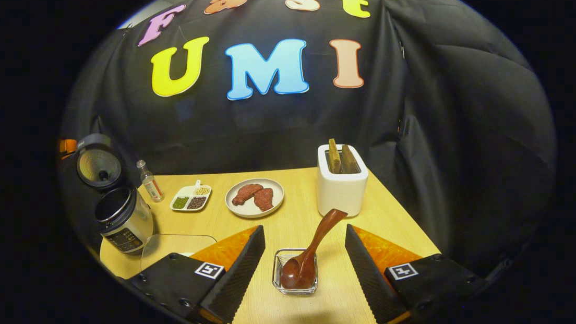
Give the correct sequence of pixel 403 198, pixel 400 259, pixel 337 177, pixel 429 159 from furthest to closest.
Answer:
pixel 403 198
pixel 429 159
pixel 337 177
pixel 400 259

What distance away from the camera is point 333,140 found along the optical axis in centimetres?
43.8

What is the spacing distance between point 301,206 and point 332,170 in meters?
0.182

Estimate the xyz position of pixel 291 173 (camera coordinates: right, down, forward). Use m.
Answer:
(0.016, 0.054, 0.693)

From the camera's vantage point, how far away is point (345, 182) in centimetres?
36.4

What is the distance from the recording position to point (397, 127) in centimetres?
73.6

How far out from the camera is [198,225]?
0.431m

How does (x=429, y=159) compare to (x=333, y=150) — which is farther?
(x=429, y=159)

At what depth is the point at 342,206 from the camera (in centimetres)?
40.2

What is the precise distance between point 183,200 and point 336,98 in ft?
2.662

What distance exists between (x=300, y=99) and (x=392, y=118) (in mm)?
493

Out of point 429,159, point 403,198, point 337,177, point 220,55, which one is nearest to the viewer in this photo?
point 337,177

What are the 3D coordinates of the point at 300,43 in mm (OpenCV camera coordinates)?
(37, -602, 566)

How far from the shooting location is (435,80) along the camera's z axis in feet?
1.492

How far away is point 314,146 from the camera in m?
0.789

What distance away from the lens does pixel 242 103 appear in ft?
2.161

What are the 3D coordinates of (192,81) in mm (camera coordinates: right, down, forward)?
(-430, -389, 563)

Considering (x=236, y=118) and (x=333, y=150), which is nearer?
(x=333, y=150)

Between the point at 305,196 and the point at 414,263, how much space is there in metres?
0.491

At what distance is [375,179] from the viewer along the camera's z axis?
574mm

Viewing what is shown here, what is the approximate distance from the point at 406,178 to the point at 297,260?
0.776 m

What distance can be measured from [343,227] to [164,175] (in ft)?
2.981
